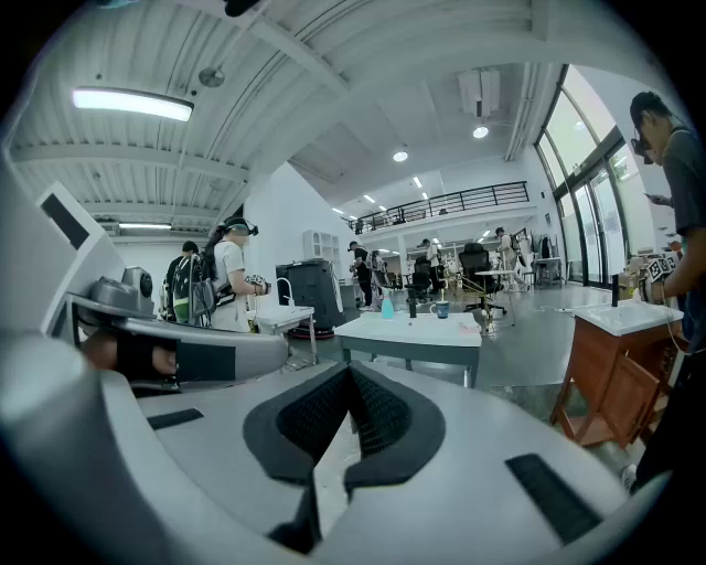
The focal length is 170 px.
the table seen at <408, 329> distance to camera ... 75.9 centimetres
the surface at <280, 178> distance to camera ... 305.2 centimetres
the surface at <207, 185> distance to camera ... 208.9 centimetres
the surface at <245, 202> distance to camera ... 249.8 centimetres
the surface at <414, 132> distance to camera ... 450.4 centimetres
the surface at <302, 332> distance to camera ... 208.2 centimetres
